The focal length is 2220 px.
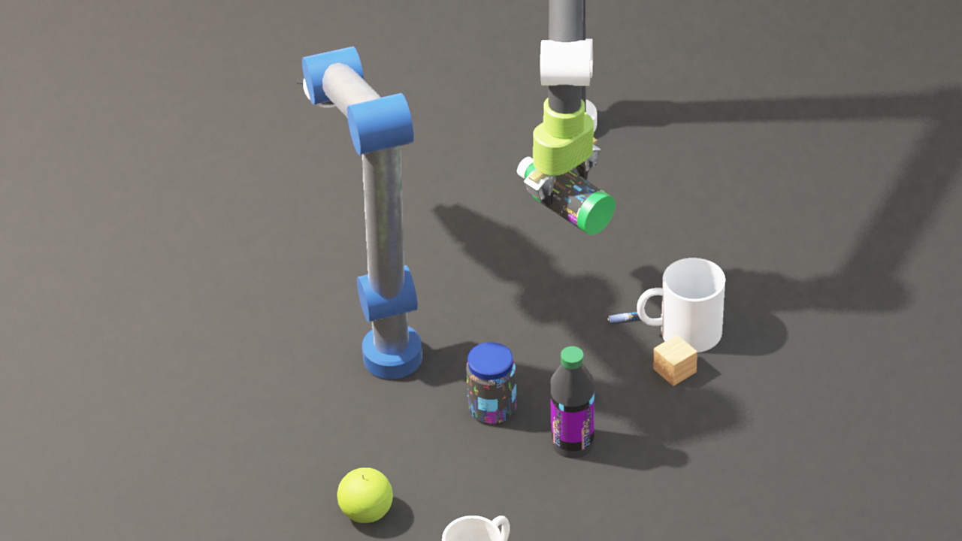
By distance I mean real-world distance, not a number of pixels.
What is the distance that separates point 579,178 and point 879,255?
522mm

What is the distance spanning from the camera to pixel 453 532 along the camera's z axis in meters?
2.891

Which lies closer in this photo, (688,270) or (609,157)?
(688,270)

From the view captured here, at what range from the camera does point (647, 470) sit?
3.058 metres

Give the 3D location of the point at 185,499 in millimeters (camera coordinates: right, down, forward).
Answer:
(-406, 314, 3051)

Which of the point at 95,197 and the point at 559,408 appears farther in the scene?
the point at 95,197

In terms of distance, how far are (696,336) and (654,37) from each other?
0.741 m

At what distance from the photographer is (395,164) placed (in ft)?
9.494

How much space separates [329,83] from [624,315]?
599mm

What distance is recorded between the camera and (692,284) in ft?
10.632

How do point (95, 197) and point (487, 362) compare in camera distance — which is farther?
point (95, 197)

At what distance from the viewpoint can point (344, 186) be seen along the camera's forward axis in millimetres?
3507

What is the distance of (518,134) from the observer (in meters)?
3.583

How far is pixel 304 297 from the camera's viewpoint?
131.10 inches

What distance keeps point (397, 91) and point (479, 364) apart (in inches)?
29.54

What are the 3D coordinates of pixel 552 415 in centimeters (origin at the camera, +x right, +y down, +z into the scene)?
(9.8, 19.8, 304.6)

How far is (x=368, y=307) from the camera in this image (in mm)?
3101
